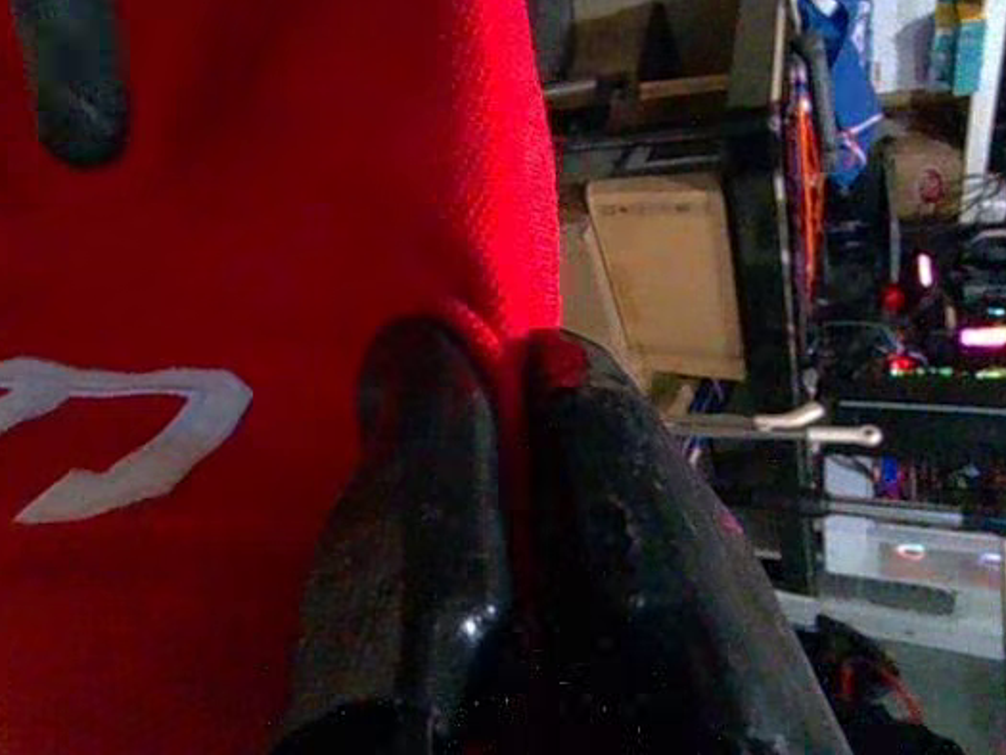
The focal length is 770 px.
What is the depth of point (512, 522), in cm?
6.9
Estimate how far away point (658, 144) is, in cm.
105.0
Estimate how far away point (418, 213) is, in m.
0.095
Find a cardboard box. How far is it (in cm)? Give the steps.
Location: (660, 227)
Edge pixels: (612, 288), (732, 272)
Size in pixels = sqrt((732 - 612)^2 + (288 - 272)^2) = 121 px
Actual size ≈ 18.5 cm
Distance from the camera = focal length * actual size / size in pixels = 770 * 18.5 / 121 = 117.7 cm
